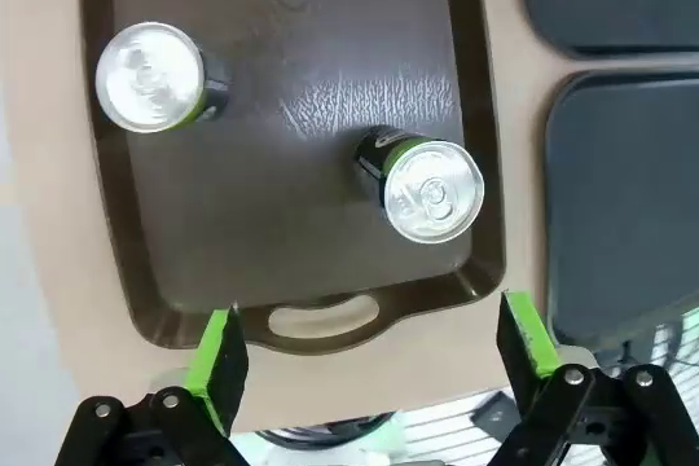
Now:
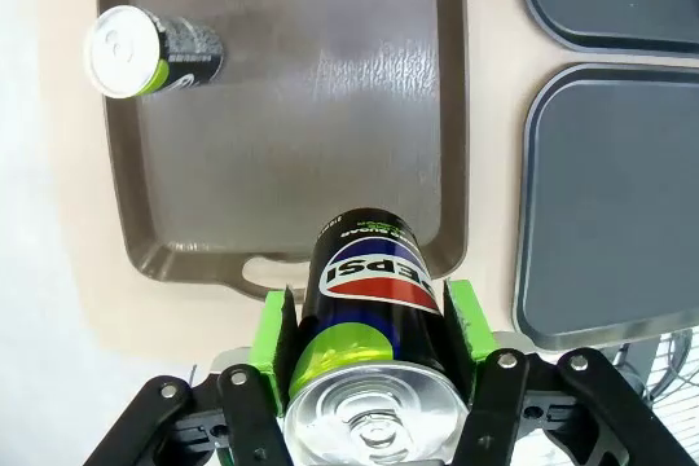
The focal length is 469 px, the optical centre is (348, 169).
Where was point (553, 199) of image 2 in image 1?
[572, 205]
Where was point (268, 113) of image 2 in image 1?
[286, 148]
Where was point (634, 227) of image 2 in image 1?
[643, 220]
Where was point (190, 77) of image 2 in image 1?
[213, 107]
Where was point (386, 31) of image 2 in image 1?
[404, 52]
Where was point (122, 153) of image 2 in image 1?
[120, 207]
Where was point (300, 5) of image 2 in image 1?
[314, 29]
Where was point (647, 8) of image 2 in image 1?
[634, 13]
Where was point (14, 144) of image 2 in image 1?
out of view
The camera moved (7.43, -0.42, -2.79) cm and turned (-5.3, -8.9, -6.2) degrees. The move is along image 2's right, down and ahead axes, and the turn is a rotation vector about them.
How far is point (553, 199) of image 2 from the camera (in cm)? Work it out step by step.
Match in image 1: (572, 205)
Lens distortion: too large to triangulate
Estimated depth ≈ 37.3 cm
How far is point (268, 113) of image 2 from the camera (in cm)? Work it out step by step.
Match in image 1: (286, 148)
Lens distortion: small
Corrected for the turn = (286, 148) rotated by (5.3, 8.9, 6.2) degrees = (364, 102)
Shift in x = 364 − 268 = 96 px
Pixels from centre = 364 − 348 = 16 px
Depth = (focal length × move right − pixels from centre × move ahead) / shift = (469 × 7.43 − 16 × (-2.79)) / 96 = (3484.67 − (-44.64)) / 96 = 3529.31 / 96 = 36.8 cm
